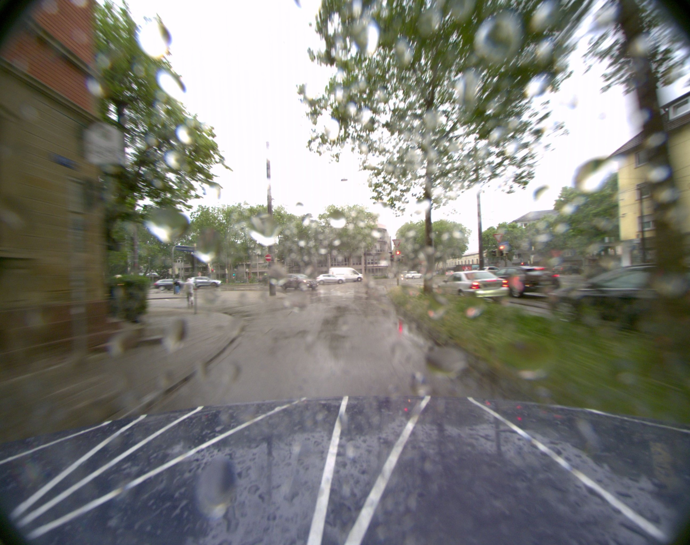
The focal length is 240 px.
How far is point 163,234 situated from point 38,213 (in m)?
85.2

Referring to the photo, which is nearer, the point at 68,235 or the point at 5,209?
the point at 5,209

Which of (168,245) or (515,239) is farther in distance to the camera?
(168,245)

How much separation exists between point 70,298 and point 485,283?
12.0 m

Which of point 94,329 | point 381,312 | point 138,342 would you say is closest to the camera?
point 94,329

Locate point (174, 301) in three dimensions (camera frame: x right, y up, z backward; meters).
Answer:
(-13.56, -2.10, -19.14)

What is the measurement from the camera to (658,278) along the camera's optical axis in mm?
2495

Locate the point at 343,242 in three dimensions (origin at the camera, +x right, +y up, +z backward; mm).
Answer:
(-709, 8619, -63206)

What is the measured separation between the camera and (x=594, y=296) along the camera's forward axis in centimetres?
545

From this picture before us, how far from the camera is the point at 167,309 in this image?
51.0 ft

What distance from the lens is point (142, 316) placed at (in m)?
7.71

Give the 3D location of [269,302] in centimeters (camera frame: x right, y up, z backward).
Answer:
(-493, -172, -1548)

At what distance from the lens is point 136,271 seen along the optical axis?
15135 mm

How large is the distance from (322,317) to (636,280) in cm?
798

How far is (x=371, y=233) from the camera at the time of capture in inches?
2291

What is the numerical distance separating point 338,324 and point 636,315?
6424 mm

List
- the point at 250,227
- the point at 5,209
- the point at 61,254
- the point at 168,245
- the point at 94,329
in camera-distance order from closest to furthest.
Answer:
the point at 5,209
the point at 61,254
the point at 94,329
the point at 250,227
the point at 168,245

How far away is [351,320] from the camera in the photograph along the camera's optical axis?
850 centimetres

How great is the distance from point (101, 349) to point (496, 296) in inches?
468

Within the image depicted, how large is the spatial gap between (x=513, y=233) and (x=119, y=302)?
239 ft

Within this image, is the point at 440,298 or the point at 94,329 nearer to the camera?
the point at 94,329

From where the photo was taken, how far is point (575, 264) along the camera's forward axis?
64.6 metres

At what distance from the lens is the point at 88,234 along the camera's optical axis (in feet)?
15.4
